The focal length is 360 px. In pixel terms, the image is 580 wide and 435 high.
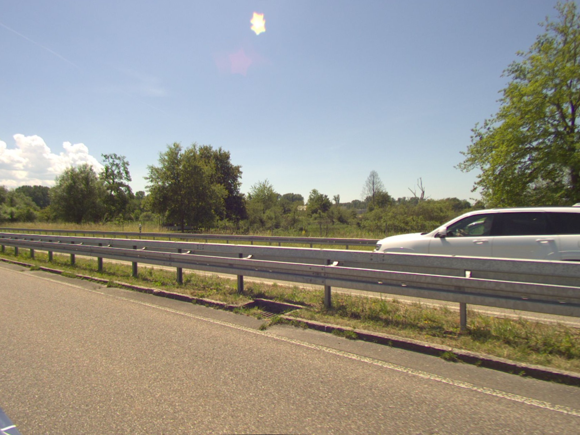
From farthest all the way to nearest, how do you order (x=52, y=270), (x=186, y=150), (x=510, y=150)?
(x=186, y=150)
(x=510, y=150)
(x=52, y=270)

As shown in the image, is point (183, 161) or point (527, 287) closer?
point (527, 287)

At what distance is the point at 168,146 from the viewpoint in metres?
39.0

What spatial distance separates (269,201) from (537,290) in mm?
69036

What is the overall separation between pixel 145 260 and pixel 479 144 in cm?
2096

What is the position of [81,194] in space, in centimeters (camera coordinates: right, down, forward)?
(-3464, -375, 5754)

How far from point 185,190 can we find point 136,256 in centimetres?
3435

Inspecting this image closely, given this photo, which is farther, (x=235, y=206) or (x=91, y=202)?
(x=91, y=202)

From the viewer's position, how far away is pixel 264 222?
2309 inches

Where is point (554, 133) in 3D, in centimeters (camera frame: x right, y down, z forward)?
(1390, -430, 2008)

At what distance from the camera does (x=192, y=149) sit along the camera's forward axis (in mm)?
38366

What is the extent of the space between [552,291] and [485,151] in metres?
22.4

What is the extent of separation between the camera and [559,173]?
24.2 meters

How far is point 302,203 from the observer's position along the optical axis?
64.2 meters

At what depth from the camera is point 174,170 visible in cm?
3831

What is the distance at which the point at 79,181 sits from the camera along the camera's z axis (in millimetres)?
60997

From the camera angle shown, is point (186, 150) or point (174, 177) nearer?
point (174, 177)

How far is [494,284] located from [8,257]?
16.9 meters

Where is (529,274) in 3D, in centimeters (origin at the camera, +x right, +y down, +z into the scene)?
(293, 69, 467)

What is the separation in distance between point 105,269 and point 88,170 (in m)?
59.3

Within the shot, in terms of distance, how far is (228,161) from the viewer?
60.7m

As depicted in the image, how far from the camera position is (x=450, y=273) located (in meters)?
5.22

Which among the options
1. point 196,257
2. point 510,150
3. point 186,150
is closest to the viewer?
point 196,257
